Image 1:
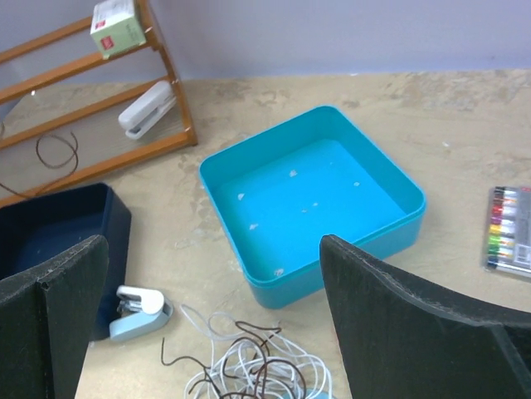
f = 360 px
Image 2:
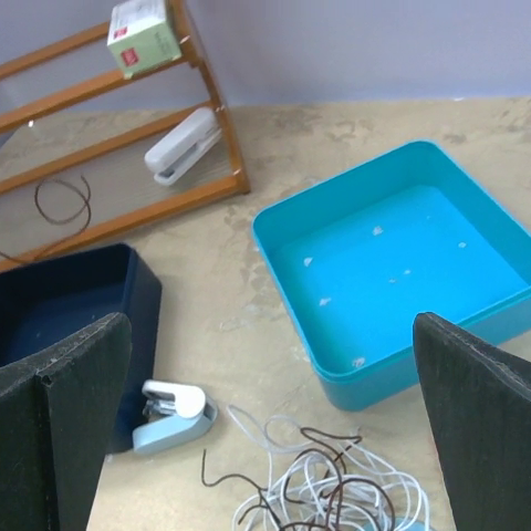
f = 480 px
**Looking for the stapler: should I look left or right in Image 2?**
left

